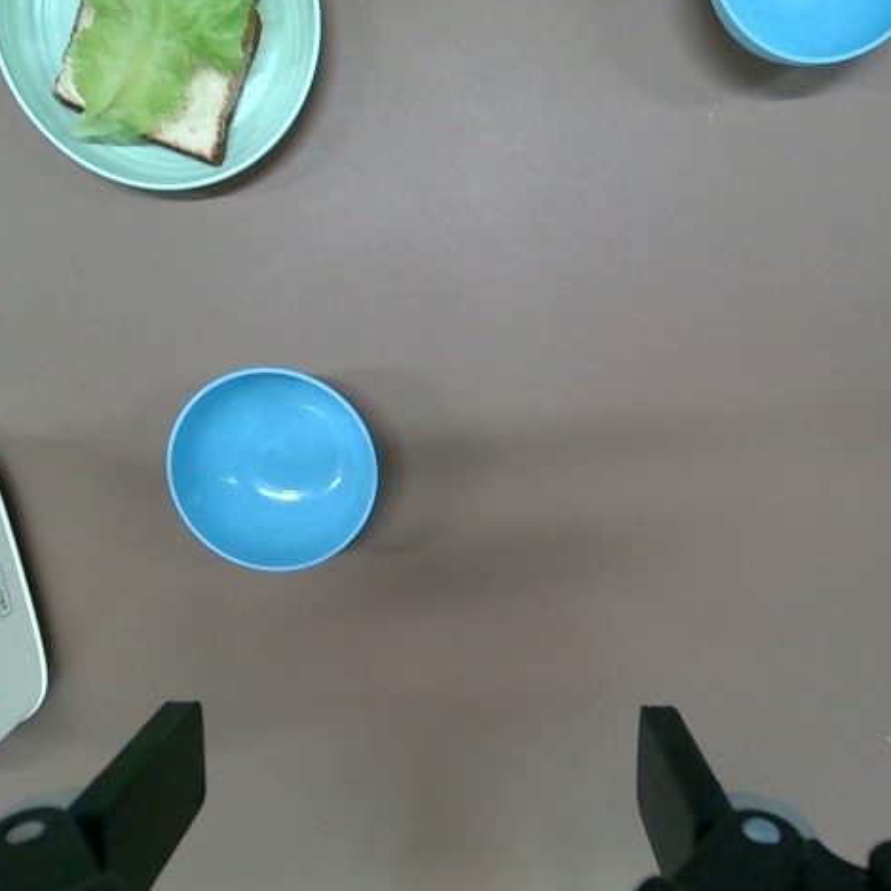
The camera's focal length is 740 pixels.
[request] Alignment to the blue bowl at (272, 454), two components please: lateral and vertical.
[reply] left: 12.6 cm and up: 2.4 cm
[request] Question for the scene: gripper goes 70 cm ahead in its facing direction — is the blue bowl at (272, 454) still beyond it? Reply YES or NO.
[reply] NO
